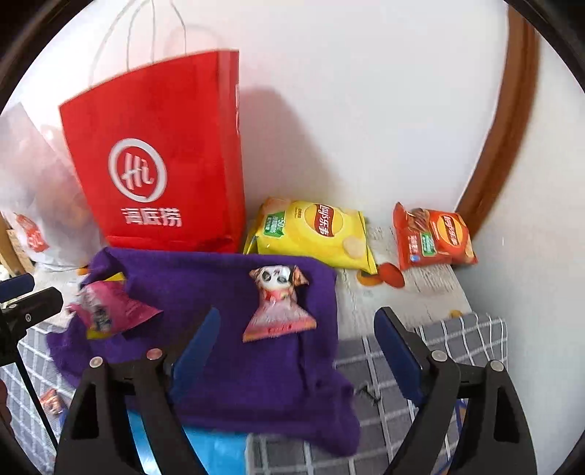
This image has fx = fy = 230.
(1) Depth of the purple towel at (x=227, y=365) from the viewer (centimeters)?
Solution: 21.2
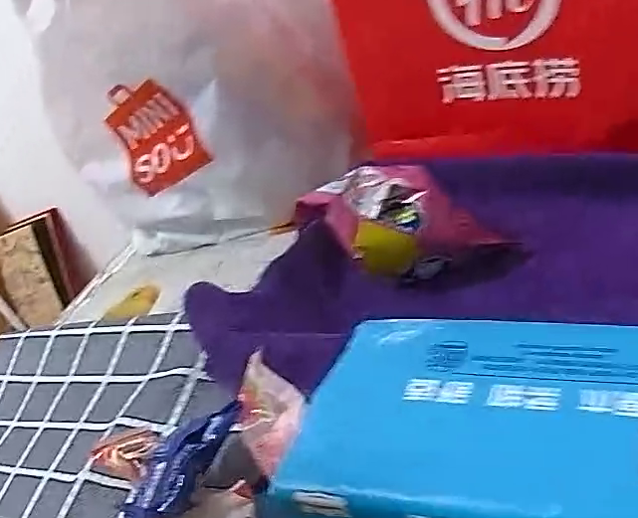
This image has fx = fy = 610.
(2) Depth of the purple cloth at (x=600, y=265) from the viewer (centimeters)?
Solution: 31.7
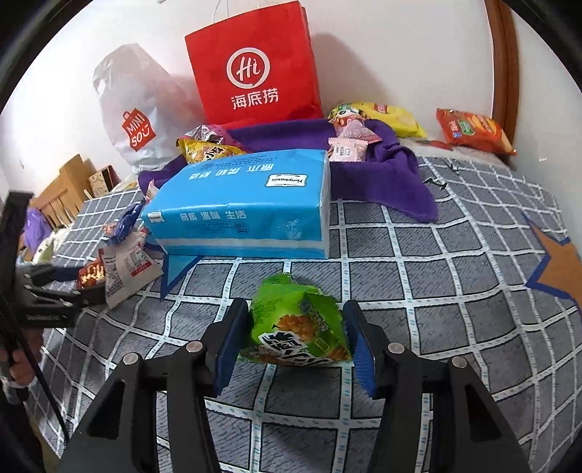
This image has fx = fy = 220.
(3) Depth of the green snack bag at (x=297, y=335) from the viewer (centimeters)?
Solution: 8.7
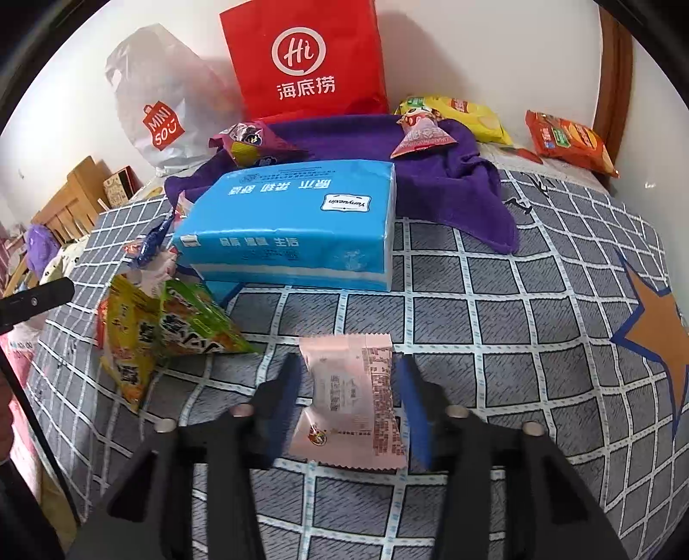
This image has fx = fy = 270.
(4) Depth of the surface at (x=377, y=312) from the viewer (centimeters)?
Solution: 16.6
